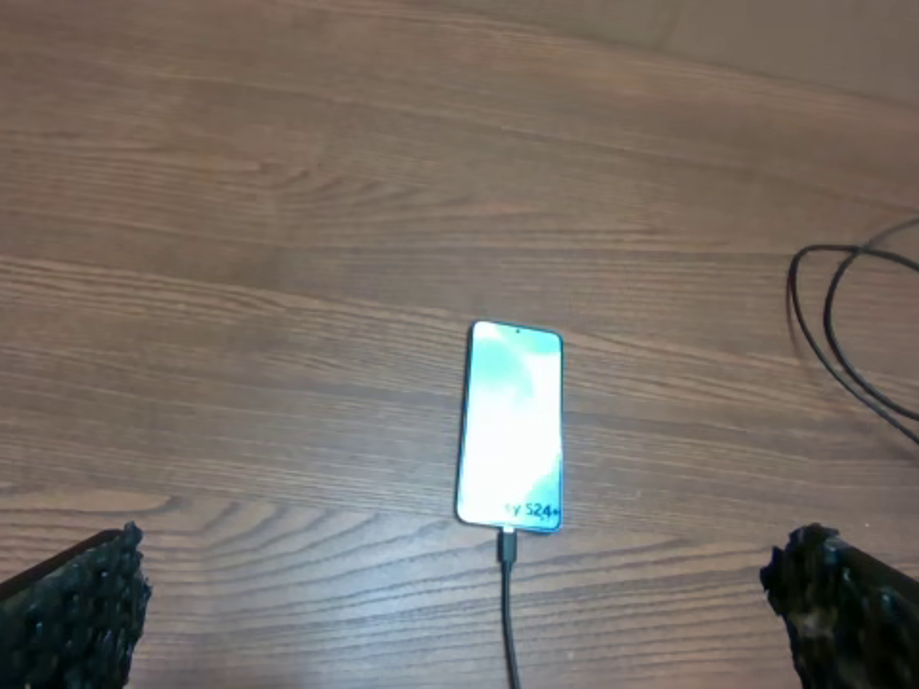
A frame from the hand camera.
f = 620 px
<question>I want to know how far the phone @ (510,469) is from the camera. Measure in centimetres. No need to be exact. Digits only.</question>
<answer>45</answer>
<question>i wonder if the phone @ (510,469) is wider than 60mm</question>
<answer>Yep</answer>
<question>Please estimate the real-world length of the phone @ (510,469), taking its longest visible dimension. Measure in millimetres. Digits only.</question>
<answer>156</answer>
